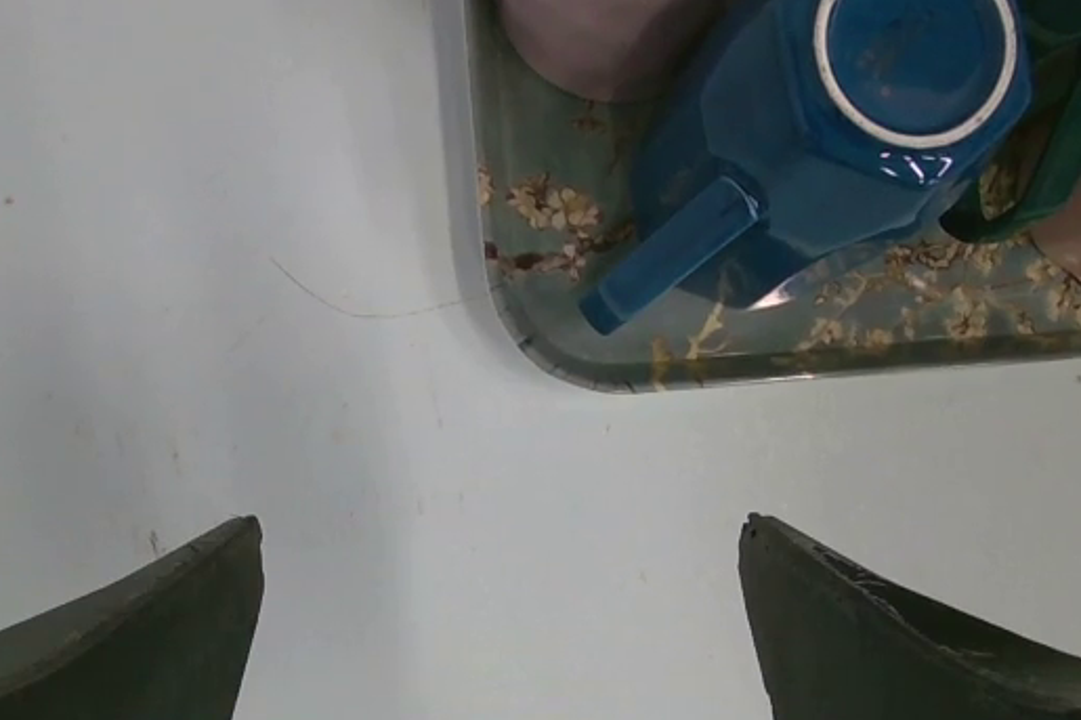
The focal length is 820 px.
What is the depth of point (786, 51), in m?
0.182
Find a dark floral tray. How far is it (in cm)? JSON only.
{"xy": [937, 301], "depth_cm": 29.8}
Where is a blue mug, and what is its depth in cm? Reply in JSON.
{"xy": [853, 93], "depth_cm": 18.0}
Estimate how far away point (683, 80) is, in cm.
23.4
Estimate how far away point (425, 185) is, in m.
0.289
